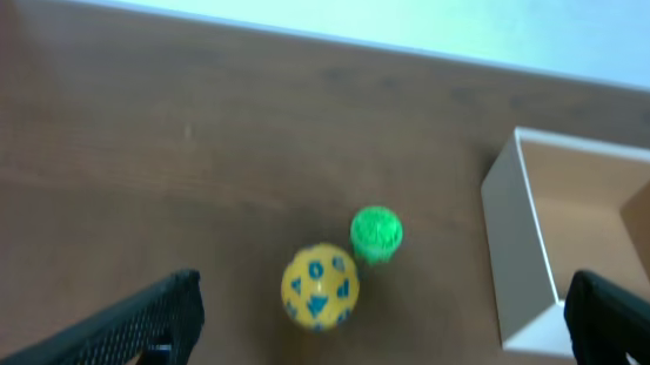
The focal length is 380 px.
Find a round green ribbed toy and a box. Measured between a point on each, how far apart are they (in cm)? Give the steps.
Round green ribbed toy: pixel (377, 225), depth ≈ 37.4 cm
Box: pixel (596, 207), depth ≈ 46.9 cm
Offset across the image ≈ 27.0 cm
Depth offset = 46.9 − 37.4 = 9.5 cm
Straight-line distance = √(offset across the image² + depth offset²) = √(27.0² + 9.5²) = 28.6 cm
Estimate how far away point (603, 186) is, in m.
0.44
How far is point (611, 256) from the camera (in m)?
0.43
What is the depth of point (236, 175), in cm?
42.0
